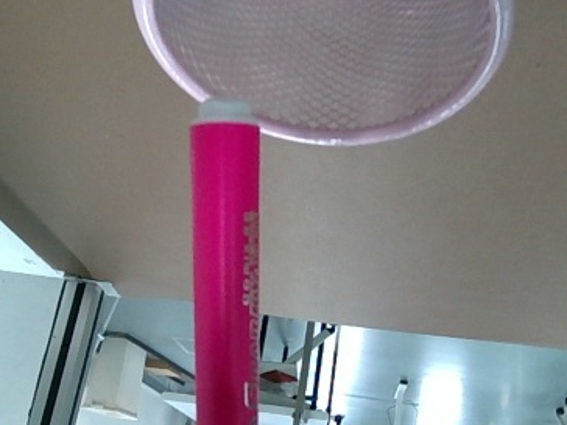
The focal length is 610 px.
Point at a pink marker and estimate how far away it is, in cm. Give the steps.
Position in the image: (226, 366)
Endpoints: (197, 383), (257, 383)
Span in pixels = 257 - 197 = 60 px
Physical span: about 1.4 cm
Depth = focal length * physical span / span in pixels = 610 * 1.4 / 60 = 14.2 cm
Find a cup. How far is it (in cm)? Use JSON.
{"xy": [323, 22], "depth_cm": 17.4}
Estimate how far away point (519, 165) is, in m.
0.34
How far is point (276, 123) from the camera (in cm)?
17.0
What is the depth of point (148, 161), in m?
0.41
